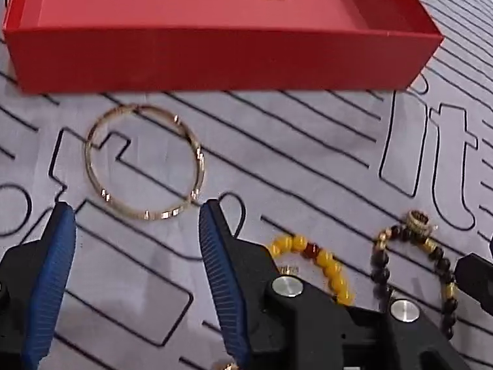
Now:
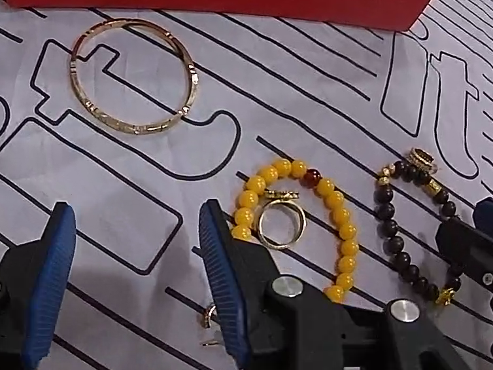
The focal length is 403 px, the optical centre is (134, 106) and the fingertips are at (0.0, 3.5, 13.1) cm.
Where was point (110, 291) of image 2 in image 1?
[129, 362]
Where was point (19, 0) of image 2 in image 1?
[33, 88]
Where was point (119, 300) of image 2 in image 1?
[137, 369]
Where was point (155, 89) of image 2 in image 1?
[165, 174]
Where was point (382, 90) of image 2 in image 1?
[381, 155]
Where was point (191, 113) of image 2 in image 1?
[199, 197]
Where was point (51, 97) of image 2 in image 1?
[69, 187]
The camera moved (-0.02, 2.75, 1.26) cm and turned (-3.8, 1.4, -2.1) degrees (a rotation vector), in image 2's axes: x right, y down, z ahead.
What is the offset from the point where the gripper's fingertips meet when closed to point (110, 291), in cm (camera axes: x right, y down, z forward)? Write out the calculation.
Match in image 1: (129, 362)
Lens distortion: too large to triangulate
Depth ≈ 13.2 cm
Right of the camera ≈ -0.9 cm
Down from the camera ≈ 6.6 cm
From the fingertips = (right, down, depth) − fingertips = (-0.9, 6.6, 13.2) − (0.0, 3.5, 13.1) = (-0.9, 3.1, 0.1) cm
Between the fingers? no
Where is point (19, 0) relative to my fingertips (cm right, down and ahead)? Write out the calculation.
Match in image 1: (33, 88)
Lens distortion: too large to triangulate
Depth ≈ 18.9 cm
Right of the camera ≈ -5.7 cm
Down from the camera ≈ -5.2 cm
From the fingertips = (right, down, depth) − fingertips = (-5.7, -5.2, 18.9) − (0.0, 3.5, 13.1) = (-5.7, -8.7, 5.8) cm
Between the fingers? no
